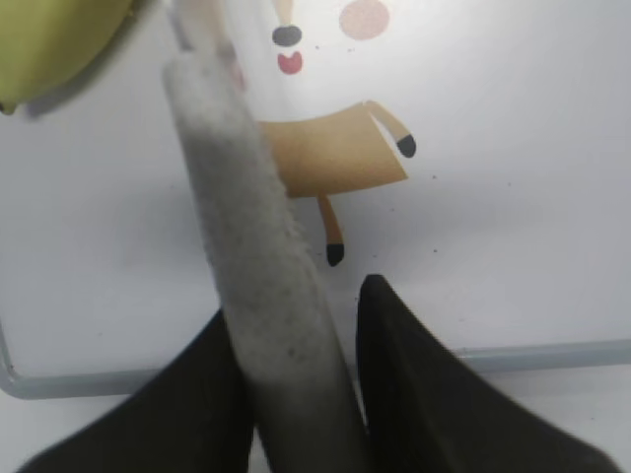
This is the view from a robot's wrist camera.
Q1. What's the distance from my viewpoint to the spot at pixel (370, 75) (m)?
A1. About 0.135m.

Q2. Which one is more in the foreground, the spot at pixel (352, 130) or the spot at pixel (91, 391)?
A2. the spot at pixel (352, 130)

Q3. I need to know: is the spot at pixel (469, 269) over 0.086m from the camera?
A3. Yes

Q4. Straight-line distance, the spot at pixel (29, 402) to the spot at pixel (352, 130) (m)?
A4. Best guess: 0.153m.

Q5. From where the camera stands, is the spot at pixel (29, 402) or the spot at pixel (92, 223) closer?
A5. Going with the spot at pixel (92, 223).

